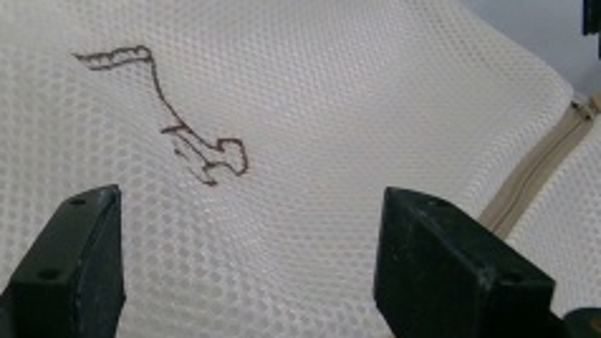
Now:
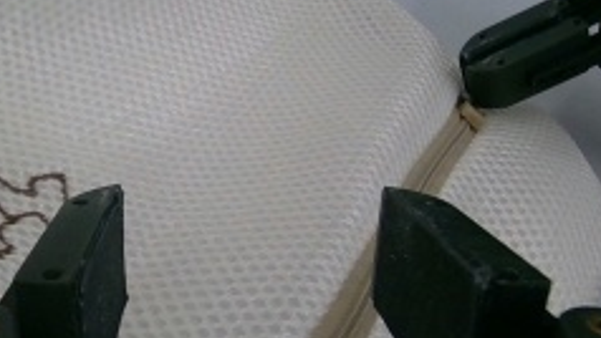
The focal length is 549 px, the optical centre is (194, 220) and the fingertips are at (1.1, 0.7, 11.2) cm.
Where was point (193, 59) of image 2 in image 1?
[331, 69]
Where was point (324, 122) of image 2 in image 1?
[434, 129]
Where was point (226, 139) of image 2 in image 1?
[357, 133]
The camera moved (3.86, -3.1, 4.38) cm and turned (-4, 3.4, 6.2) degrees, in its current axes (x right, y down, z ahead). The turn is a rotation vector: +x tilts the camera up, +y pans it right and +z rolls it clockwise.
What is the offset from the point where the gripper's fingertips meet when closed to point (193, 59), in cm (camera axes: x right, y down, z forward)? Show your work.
Match in image 1: (331, 69)
Lens distortion: small
Without the rotation = (331, 69) rotated by (4, -3.4, -6.2) degrees = (280, 17)
Parallax in x = 280 − 193 = 87 px
Pixels from centre = 280 − 194 = 86 px
Depth = (focal length × move right − pixels from centre × move ahead) ÷ parallax = (549 × 3.86 − 86 × 4.38) ÷ 87 = (2119.14 − 376.68) ÷ 87 = 1742.46 ÷ 87 = 20.0 cm
Right of the camera = (x − centre x) × depth ÷ focal length = (193 − 194) × 20.0 ÷ 549 = 0.0 cm
Down from the camera = (y − centre y) × depth ÷ focal length = (59 − 220) × 20.0 ÷ 549 = -5.9 cm
From the fingertips = (right, down, depth) − fingertips = (0.0, -5.9, 20.0) − (1.1, 0.7, 11.2) = (-1.1, -6.6, 8.8) cm
Between the fingers? no
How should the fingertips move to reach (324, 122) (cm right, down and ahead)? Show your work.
Match in image 1: (434, 129)
Lens distortion: small
Without the rotation = (434, 129) rotated by (4, -3.4, -6.2) degrees = (386, 68)
Parallax in x = 386 − 324 = 62 px
Pixels from centre = 386 − 194 = 192 px
Depth = (focal length × move right − pixels from centre × move ahead) ÷ parallax = (549 × 3.86 − 192 × 4.38) ÷ 62 = (2119.14 − 840.96) ÷ 62 = 1278.18 ÷ 62 = 20.6 cm
Right of the camera = (x − centre x) × depth ÷ focal length = (324 − 194) × 20.6 ÷ 549 = 4.9 cm
Down from the camera = (y − centre y) × depth ÷ focal length = (122 − 220) × 20.6 ÷ 549 = -3.7 cm
From the fingertips = (right, down, depth) − fingertips = (4.9, -3.7, 20.6) − (1.1, 0.7, 11.2) = (3.8, -4.4, 9.4) cm
Between the fingers? no
